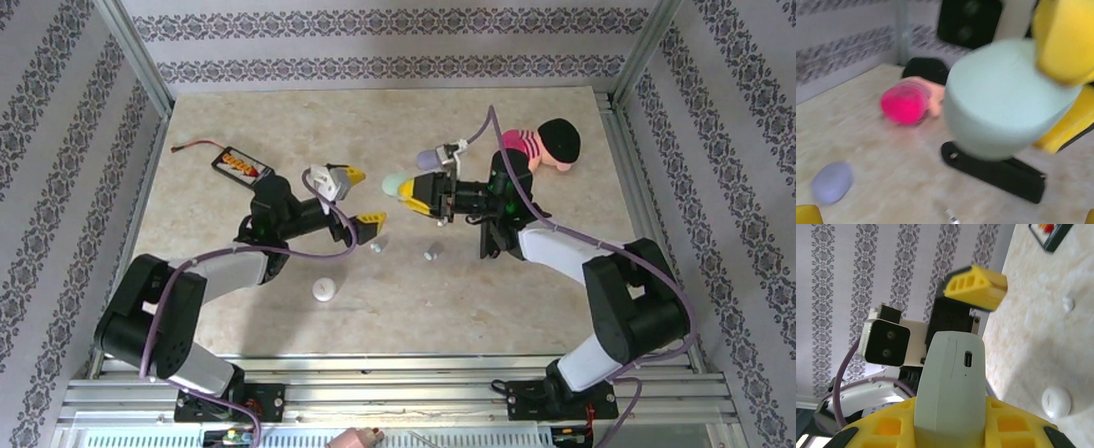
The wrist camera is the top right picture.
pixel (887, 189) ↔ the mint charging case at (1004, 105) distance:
313 millimetres
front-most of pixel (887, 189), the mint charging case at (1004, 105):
the mint charging case at (1004, 105)
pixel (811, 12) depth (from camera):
550 millimetres
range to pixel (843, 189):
344 millimetres
